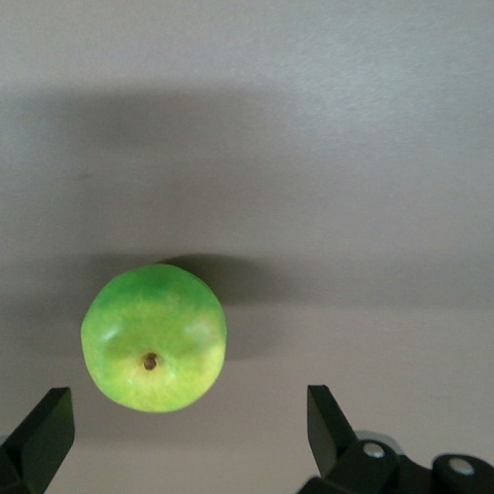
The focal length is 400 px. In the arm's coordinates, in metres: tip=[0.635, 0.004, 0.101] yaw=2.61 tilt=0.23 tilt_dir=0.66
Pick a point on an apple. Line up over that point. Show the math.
Apple: pixel (153, 328)
Going straight down, the gripper lands at: (201, 337)
Error right in the picture ≈ -0.024 m
Error up in the picture ≈ 0.007 m
Picture right, in the arm's axes = (cos(yaw), sin(yaw)) = (cos(2.61), sin(2.61)) = (-0.862, 0.507)
Picture up, in the arm's axes = (-sin(yaw), cos(yaw)) = (-0.507, -0.862)
Move = error right × picture right + error up × picture up = -0.024 × (-0.862, 0.507) + 0.007 × (-0.507, -0.862) = (0.017, -0.018) m
New position = tip + move = (0.635, 0.004) + (0.017, -0.018) = (0.652, -0.014) m
Length of the move = √(0.017² + (-0.018)²) = 0.025 m
Already lined up (within 0.02 m)? 0.025 ≥ 0.02, so no
